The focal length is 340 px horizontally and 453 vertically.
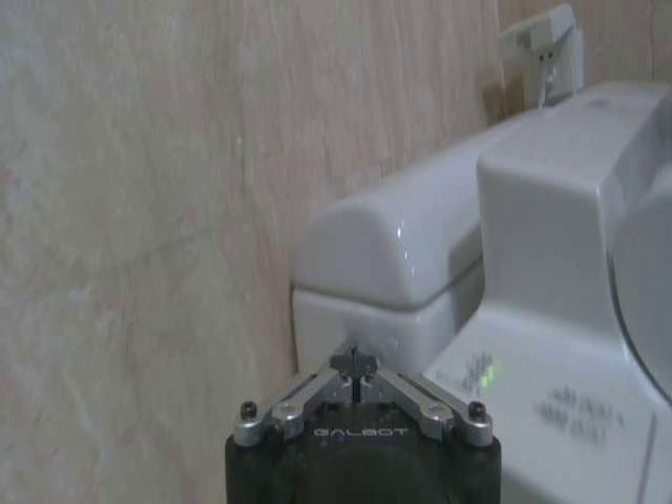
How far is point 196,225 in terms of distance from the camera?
0.978 feet

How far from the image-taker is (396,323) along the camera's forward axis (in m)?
0.26

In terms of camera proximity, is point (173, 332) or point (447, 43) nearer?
point (173, 332)

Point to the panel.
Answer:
(546, 419)

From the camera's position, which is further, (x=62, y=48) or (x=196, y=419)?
(x=196, y=419)

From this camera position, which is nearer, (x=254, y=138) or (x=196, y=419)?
(x=196, y=419)

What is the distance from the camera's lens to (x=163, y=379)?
274 mm

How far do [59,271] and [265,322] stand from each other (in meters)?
0.16

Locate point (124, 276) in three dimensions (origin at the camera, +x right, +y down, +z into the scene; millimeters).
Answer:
(-162, 9, 260)

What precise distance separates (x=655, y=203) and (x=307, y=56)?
32.9 centimetres

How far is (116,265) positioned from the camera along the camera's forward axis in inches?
10.10

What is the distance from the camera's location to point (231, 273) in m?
0.32

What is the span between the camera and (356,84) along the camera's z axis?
44.0cm

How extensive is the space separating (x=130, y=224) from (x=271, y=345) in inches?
5.89

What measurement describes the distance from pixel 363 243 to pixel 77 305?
0.685ft

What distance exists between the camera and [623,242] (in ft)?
0.59

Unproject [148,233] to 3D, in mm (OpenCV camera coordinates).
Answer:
(-150, -16, 272)

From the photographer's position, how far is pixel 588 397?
0.569 feet
